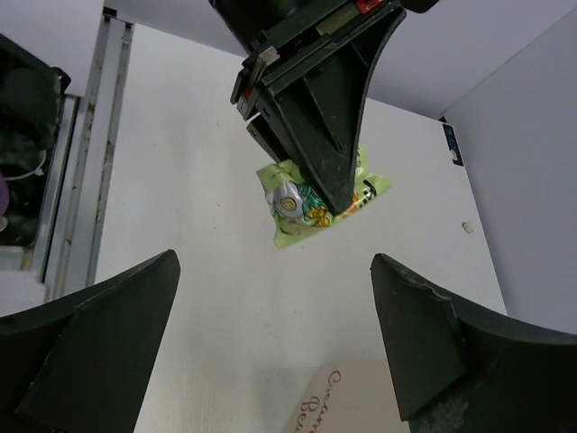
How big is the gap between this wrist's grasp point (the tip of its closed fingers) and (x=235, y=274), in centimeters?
32.0

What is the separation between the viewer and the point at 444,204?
70.7 cm

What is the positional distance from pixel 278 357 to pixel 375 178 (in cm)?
30.1

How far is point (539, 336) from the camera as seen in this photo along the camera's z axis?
0.066 metres

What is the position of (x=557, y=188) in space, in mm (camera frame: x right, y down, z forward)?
(481, -60, 624)

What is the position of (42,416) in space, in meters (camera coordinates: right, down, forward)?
(-0.050, 0.040, 0.071)

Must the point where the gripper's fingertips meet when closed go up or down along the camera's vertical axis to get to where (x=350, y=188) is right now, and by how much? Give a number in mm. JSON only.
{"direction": "up", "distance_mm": 36}

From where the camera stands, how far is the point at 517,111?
0.698m

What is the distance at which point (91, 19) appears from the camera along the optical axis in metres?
0.503

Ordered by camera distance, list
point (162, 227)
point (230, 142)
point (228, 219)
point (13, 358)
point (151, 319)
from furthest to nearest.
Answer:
point (230, 142) > point (228, 219) > point (162, 227) > point (151, 319) > point (13, 358)

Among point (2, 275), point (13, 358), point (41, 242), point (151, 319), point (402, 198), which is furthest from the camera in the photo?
point (402, 198)

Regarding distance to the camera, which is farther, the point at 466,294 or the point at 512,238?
the point at 512,238

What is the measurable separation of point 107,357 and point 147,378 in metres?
0.032

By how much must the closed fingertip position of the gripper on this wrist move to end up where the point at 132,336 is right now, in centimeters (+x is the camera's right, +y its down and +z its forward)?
(-4.1, 1.8, -4.3)

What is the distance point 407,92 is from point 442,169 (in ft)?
0.627

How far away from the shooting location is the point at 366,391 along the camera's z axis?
33.9 centimetres

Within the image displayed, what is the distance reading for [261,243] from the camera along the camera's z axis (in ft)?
1.619

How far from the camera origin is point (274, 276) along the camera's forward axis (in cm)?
48.2

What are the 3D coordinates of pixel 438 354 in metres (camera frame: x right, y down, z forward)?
(0.036, 0.032, 0.085)

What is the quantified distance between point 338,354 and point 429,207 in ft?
1.169

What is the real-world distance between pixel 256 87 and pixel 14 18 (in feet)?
1.555

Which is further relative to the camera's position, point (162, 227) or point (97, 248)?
point (162, 227)

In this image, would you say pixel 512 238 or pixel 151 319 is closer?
pixel 151 319

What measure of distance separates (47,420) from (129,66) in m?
0.541

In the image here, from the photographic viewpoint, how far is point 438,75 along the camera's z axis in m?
0.746

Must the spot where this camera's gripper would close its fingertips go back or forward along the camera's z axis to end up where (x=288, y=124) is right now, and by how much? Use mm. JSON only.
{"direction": "forward", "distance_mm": 35}

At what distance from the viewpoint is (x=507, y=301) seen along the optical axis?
0.686m
